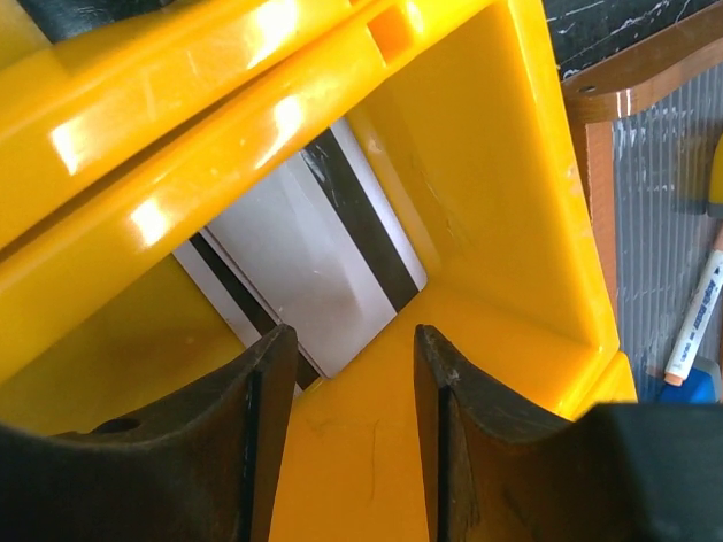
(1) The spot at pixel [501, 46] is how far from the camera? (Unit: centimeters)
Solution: 8.8 cm
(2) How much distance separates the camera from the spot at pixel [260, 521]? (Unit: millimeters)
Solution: 103 mm
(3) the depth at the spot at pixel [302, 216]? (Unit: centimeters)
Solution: 15.5 cm
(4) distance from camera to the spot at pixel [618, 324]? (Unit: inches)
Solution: 11.0 in
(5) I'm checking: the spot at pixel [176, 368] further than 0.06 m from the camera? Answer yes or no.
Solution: yes
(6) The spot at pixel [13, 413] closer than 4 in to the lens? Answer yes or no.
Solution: no
